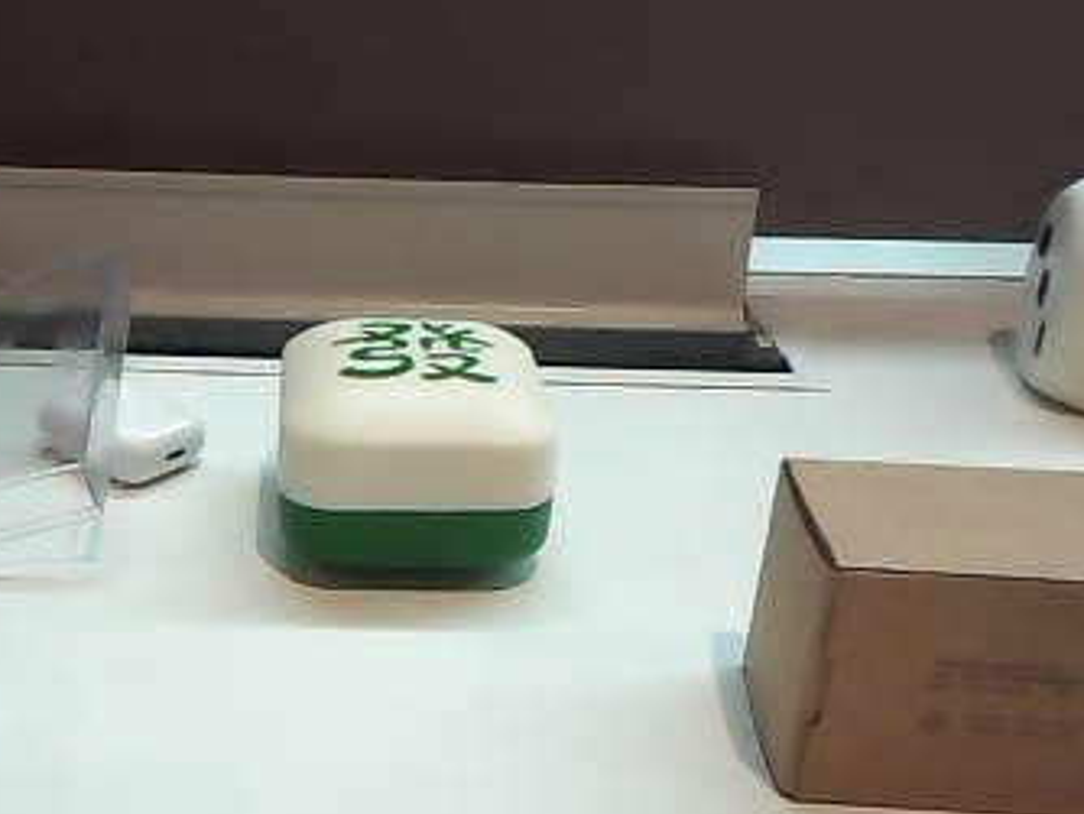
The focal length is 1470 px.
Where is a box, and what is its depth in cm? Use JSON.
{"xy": [978, 637], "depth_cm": 34.8}
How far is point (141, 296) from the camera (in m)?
0.71
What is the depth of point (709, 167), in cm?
72.6
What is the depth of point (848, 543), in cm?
35.3
